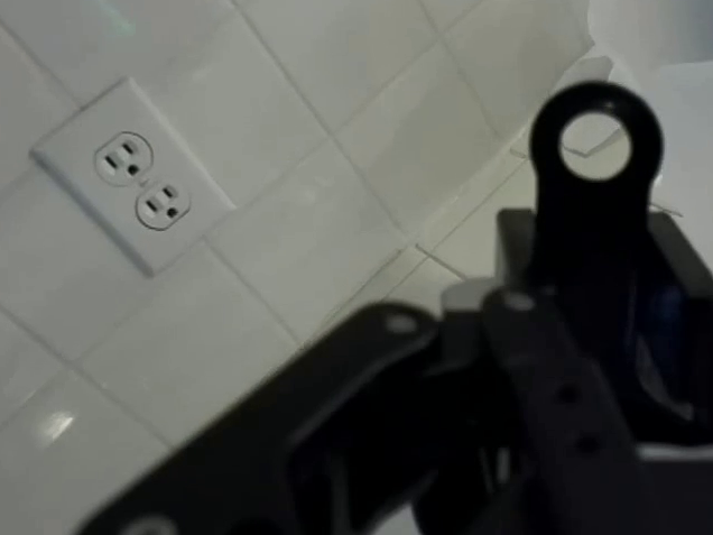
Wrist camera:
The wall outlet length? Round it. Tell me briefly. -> Maybe 4 inches.
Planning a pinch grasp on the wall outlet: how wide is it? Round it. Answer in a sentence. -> That'd be about 3 inches.
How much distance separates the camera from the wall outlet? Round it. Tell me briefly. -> Somewhere near 20 inches.
